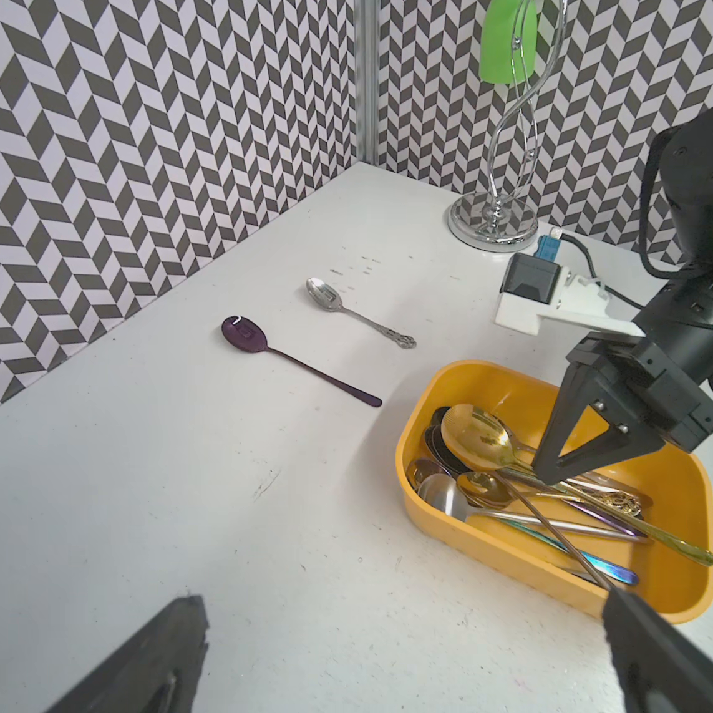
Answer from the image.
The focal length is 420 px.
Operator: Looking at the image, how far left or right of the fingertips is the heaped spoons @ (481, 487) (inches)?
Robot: Right by 3.8 in.
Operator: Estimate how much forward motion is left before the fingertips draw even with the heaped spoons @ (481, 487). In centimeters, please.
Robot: ~22.6 cm.
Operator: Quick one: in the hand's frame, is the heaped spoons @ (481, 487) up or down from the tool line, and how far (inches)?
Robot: Down by 7.0 in.
